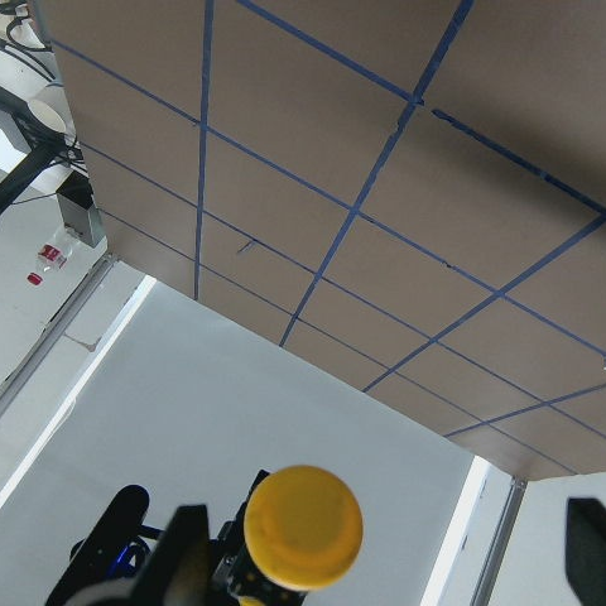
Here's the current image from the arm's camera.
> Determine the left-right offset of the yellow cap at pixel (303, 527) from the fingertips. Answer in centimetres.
2.5 left
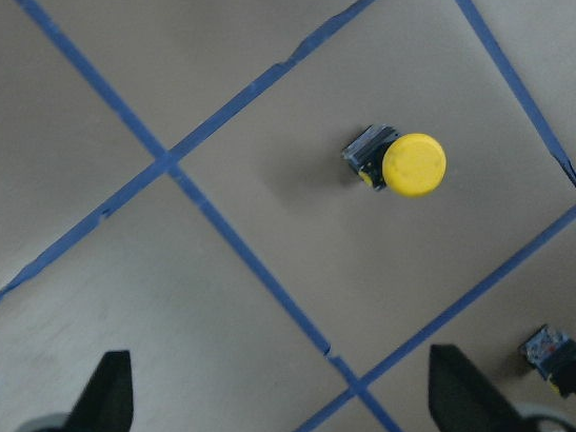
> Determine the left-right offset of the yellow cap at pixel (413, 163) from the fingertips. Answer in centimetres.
8.7 right
